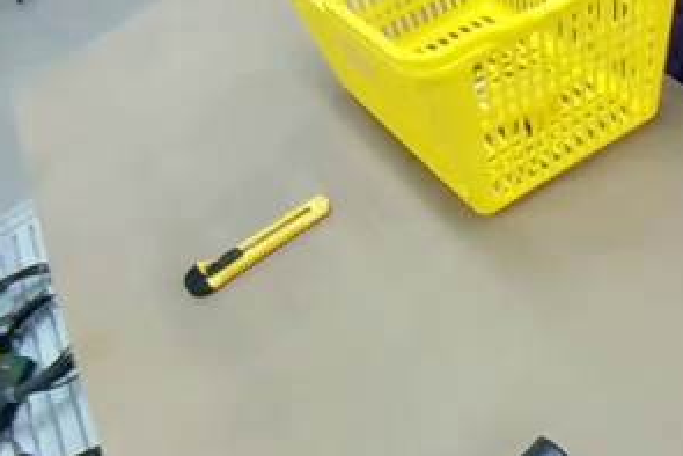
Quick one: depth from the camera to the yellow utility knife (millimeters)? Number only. 701
